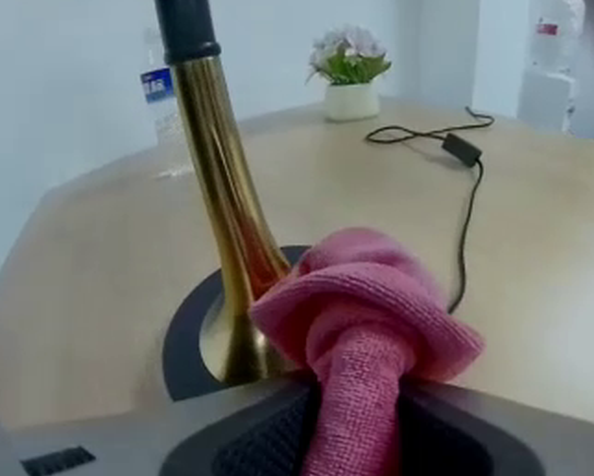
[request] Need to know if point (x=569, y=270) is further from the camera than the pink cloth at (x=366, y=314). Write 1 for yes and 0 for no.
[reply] 1
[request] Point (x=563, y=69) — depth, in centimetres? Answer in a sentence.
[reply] The distance between the lens and point (x=563, y=69) is 93.0 cm.
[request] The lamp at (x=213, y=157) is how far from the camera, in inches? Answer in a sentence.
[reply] The lamp at (x=213, y=157) is at a depth of 3.7 in.
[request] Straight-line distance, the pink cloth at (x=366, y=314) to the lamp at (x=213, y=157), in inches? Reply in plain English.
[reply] Straight-line distance, the pink cloth at (x=366, y=314) to the lamp at (x=213, y=157): 3.0 in.
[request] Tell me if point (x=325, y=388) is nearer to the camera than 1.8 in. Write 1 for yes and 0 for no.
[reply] 0
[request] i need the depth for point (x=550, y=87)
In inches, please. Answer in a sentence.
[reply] Looking through the camera, point (x=550, y=87) is about 38.8 in away.
